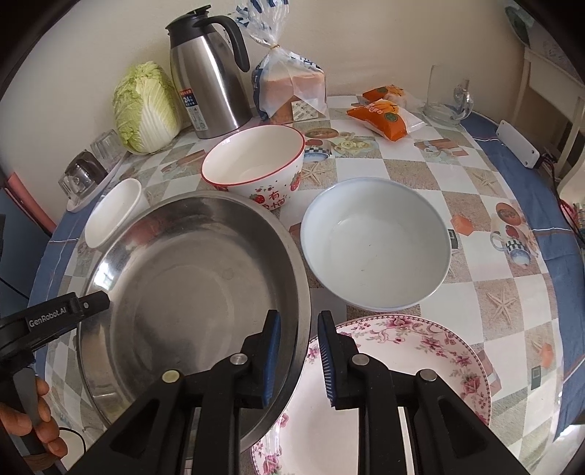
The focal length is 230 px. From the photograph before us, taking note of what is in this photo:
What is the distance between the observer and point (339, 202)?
0.18 m

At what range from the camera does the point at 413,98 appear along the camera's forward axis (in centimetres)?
32.0

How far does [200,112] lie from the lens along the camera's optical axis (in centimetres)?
32.3

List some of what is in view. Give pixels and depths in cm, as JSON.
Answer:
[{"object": "floral plate", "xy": [431, 350], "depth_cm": 13.9}]

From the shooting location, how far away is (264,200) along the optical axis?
21.5cm

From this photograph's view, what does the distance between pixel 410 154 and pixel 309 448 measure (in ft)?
1.19

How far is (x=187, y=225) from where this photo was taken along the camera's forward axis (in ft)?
0.67

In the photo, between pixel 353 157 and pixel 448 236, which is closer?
pixel 448 236

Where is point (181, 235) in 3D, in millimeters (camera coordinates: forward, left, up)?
(206, 116, 23)

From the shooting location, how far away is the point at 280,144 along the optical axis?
24.4 cm

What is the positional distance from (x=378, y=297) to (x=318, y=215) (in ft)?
0.26

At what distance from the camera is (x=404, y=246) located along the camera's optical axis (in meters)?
0.18

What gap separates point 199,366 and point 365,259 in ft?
0.53

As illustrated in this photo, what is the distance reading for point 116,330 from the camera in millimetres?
165

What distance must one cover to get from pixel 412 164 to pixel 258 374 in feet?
1.00

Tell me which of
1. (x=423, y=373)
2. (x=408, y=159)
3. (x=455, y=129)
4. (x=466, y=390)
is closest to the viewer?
(x=423, y=373)

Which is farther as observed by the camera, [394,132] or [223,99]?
[223,99]

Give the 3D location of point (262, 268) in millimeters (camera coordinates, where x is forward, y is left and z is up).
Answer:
(175, 27, -9)
